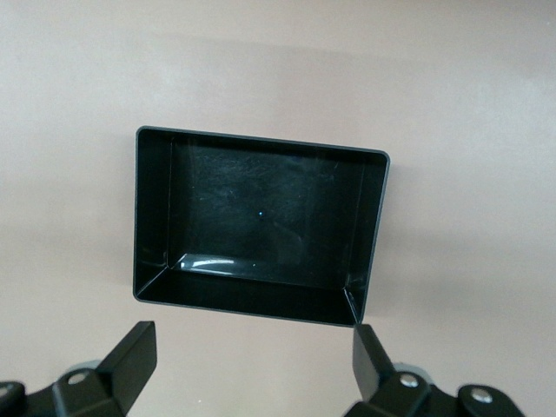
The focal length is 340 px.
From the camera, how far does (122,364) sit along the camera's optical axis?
0.386 feet

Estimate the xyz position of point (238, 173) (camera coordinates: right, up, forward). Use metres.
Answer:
(-0.065, 0.057, 0.524)

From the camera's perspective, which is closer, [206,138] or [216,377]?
[206,138]

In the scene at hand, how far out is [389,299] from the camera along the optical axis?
54.5 centimetres

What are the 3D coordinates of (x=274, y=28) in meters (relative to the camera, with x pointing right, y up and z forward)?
(-0.009, 0.262, 0.482)

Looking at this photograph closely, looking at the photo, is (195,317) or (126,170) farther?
(195,317)

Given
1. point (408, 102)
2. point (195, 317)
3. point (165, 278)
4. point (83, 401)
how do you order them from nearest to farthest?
point (83, 401), point (408, 102), point (165, 278), point (195, 317)

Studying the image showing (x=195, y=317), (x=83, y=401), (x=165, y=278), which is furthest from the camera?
(x=195, y=317)

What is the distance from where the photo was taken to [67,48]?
0.50 metres

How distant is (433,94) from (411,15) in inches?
4.47

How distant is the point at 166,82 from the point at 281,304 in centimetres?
37.4

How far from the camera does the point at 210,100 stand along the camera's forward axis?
506mm

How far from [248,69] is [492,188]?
1.331ft

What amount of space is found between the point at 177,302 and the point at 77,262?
0.23 m

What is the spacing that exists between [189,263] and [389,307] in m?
0.34

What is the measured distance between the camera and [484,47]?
470mm

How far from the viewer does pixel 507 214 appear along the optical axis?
0.51 m

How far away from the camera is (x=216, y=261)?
55.3cm

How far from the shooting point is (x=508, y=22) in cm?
46.3

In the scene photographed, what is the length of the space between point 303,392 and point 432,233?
13.75 inches

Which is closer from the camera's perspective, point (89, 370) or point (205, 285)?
point (89, 370)

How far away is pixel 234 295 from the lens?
0.50m

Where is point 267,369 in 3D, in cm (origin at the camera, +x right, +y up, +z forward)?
(-2.3, -27.8, 58.1)
